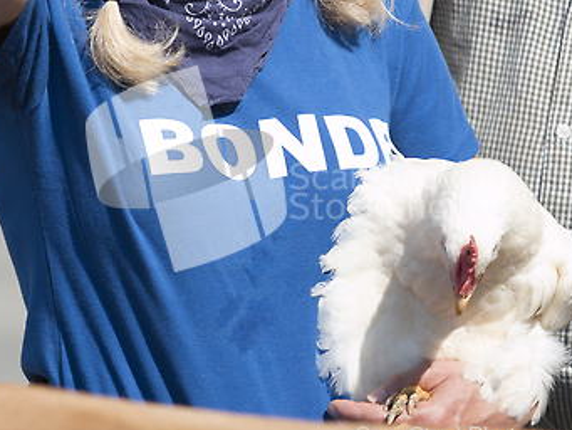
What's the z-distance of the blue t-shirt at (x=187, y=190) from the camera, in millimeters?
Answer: About 978 millimeters.
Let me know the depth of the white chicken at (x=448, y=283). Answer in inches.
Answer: About 42.5 inches.
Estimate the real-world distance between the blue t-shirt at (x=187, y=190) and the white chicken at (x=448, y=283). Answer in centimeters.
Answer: About 28.7 centimeters.
